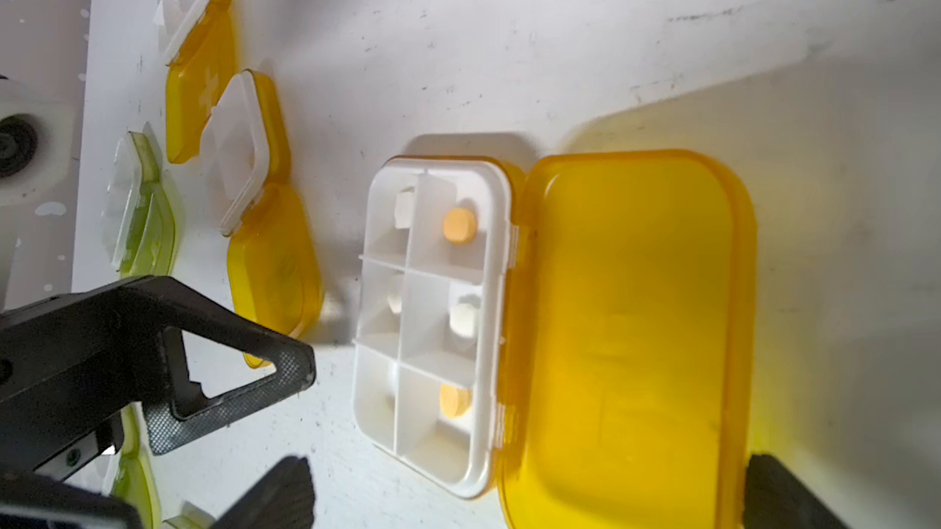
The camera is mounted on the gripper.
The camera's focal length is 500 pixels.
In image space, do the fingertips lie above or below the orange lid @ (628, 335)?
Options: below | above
below
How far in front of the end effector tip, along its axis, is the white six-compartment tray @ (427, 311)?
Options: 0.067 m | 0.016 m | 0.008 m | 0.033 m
0.067 m
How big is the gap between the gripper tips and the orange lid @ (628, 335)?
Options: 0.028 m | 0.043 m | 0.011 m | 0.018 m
0.043 m
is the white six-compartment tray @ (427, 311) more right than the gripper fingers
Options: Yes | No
No
